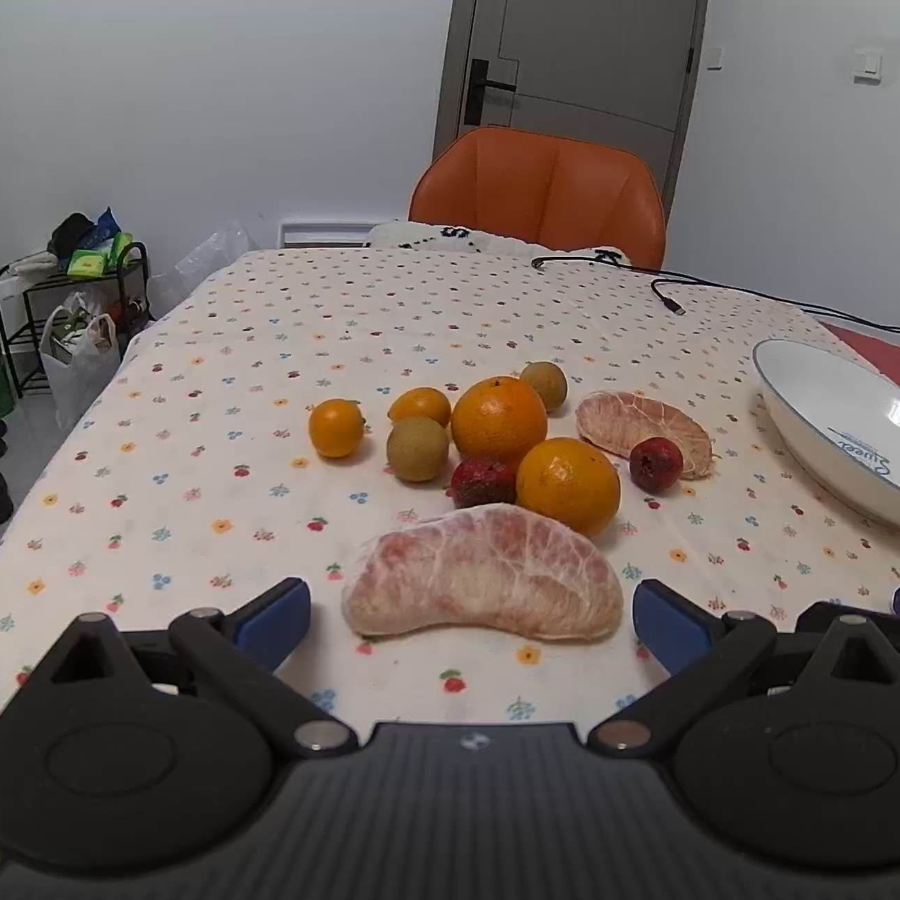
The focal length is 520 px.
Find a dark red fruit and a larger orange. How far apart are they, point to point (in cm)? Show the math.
Dark red fruit: at (484, 480), depth ≈ 18.8 cm
Larger orange: at (500, 421), depth ≈ 20.5 cm
Difference in the image plane ≈ 2.4 cm
Depth difference = 20.5 − 18.8 = 1.7 cm
Straight-line distance = √(difference in the image plane² + depth difference²) = √(2.4² + 1.7²) = 2.9 cm
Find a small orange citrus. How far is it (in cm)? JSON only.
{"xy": [420, 407], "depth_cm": 22.4}
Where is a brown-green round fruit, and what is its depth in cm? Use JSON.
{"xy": [418, 448], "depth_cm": 20.1}
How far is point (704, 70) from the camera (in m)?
1.272
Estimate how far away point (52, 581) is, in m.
0.137
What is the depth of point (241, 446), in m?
0.214
